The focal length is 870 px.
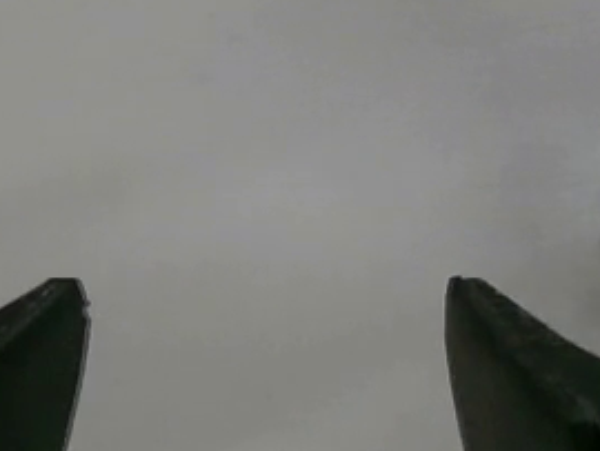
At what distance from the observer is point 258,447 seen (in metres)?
0.335

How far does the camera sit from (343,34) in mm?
390

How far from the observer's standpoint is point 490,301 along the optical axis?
0.128m

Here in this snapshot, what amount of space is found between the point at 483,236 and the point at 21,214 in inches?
7.91

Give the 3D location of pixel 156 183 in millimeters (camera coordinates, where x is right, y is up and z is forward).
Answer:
(-63, 19, 380)

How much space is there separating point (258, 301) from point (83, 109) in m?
0.126

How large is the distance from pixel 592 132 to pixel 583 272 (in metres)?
0.060

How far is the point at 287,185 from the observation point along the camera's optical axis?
0.370 meters

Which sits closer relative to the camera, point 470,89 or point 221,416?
point 221,416

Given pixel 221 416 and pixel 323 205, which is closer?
pixel 221 416

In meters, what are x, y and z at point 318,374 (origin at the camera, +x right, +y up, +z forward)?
(0.007, -0.058, 0.341)

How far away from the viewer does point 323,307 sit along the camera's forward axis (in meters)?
0.350

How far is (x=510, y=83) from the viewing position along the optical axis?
37.0 centimetres

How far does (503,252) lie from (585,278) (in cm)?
3.3

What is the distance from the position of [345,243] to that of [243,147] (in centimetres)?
6.4

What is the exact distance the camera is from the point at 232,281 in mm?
360

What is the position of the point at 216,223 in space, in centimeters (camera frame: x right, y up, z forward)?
(-3.5, 0.1, 36.9)

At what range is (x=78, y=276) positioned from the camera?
1.217 feet

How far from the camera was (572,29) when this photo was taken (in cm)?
37.4

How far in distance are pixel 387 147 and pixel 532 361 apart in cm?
27.0

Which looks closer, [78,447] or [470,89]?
[78,447]
